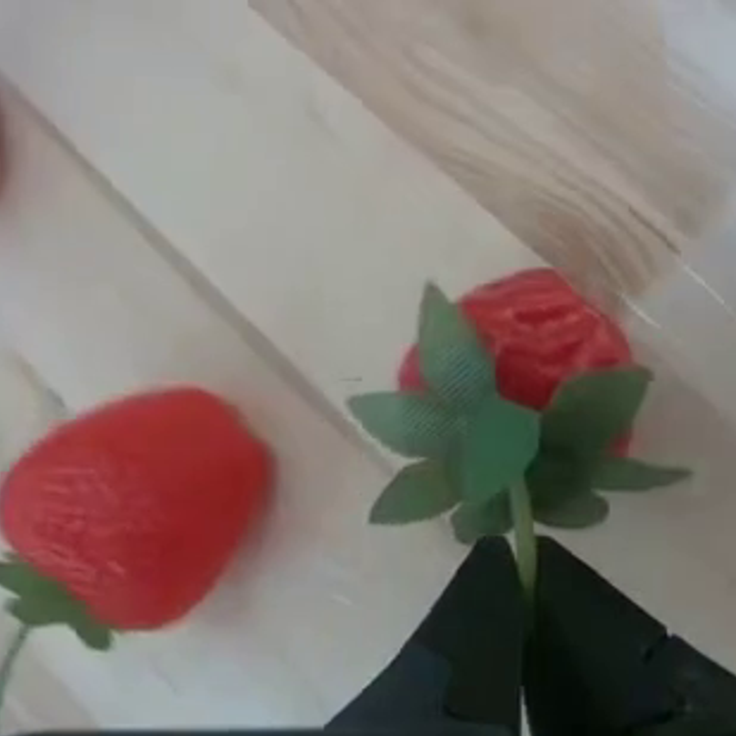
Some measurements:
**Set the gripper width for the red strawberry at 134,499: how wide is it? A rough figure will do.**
0.04 meters

